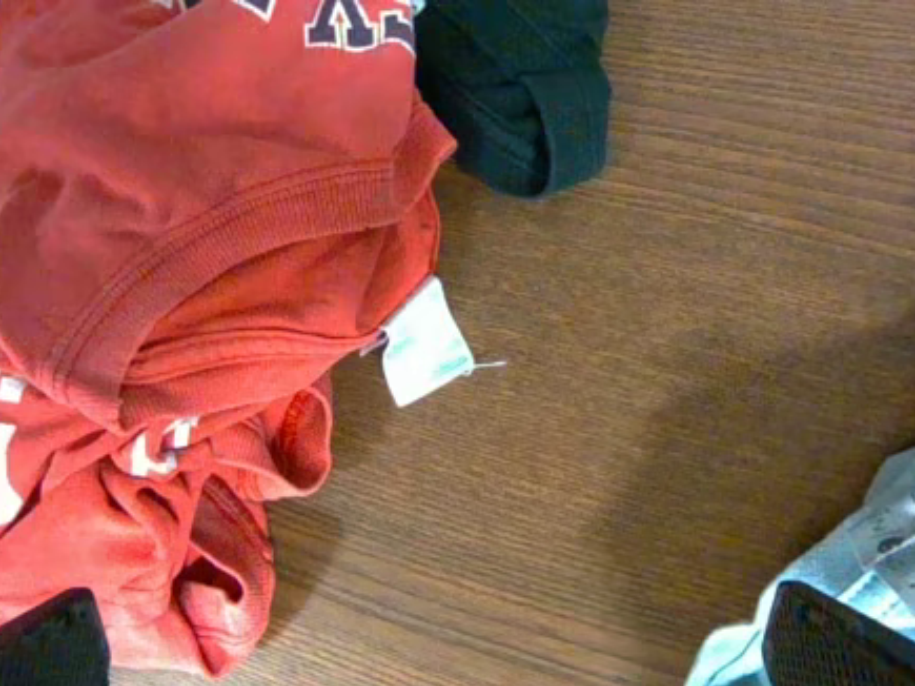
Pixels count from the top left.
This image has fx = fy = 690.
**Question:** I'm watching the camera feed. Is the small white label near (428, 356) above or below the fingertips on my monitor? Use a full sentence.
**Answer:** The small white label near (428, 356) appears above the fingertips in the image.

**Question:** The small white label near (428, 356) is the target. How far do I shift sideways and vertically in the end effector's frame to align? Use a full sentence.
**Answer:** To center the small white label near (428, 356) on the tool axis, the gripper moves 0.004 m left and 0.029 m down.

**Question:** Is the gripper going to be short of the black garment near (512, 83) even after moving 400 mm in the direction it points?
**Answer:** no

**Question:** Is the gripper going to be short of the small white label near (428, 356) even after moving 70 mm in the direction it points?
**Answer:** yes

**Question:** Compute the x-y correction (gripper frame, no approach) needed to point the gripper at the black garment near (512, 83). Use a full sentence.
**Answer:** The in-plane displacement from the gripper axis to the black garment near (512, 83) amounts to 0.025 m right and 0.061 m up.

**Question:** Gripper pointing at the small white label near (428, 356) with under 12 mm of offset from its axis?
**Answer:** no

